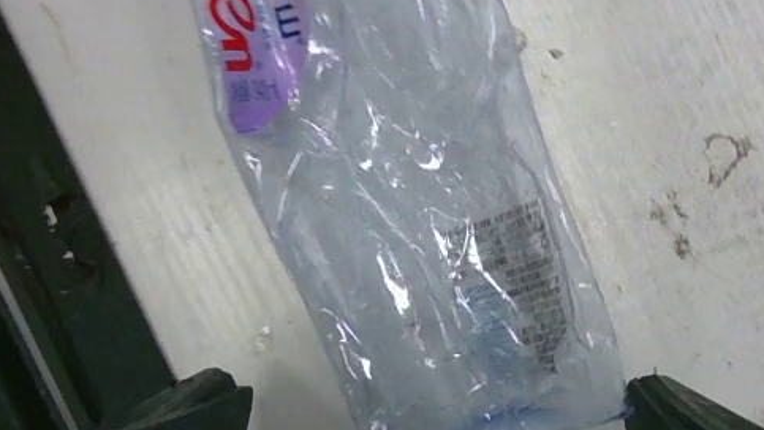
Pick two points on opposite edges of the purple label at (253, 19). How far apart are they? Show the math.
Physical size ≈ 2.1 cm
Endpoints: (207, 31), (304, 6)
Size in pixels = √((304 - 207)² + (31 - 6)²) = 100 px
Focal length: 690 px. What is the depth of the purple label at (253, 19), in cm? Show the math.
Distance = focal length · physical size / size in pixels = 690 · 2.1 / 100 = 14.5 cm
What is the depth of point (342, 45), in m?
0.150
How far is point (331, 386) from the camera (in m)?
0.169
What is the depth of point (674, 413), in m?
0.118
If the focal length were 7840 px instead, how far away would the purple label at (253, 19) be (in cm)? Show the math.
Distance = focal length · physical size / size in pixels = 7840 · 2.1 / 100 = 164.6 cm
